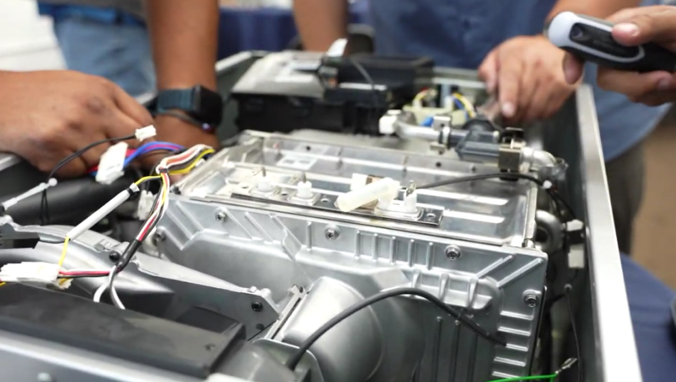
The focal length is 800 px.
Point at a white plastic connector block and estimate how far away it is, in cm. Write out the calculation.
Location: (368, 195)
Edges: (336, 205), (399, 184)
Span in pixels = sqrt((399 - 336)^2 + (205 - 184)^2) = 66 px
True span: about 4.9 cm
Distance = focal length * true span / span in pixels = 800 * 4.9 / 66 = 59.4 cm
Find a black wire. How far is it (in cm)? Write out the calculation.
Location: (379, 298)
Edges: (290, 357), (501, 339)
Span in pixels = sqrt((501 - 290)^2 + (357 - 339)^2) = 212 px
True span: about 13.7 cm
Distance = focal length * true span / span in pixels = 800 * 13.7 / 212 = 51.7 cm
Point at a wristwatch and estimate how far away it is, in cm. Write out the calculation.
Location: (190, 105)
Edges: (150, 101), (222, 111)
Span in pixels = sqrt((222 - 150)^2 + (111 - 101)^2) = 73 px
True span: about 7.4 cm
Distance = focal length * true span / span in pixels = 800 * 7.4 / 73 = 81.1 cm
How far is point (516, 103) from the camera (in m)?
0.816
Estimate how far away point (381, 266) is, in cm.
56.6
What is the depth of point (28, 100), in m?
0.648
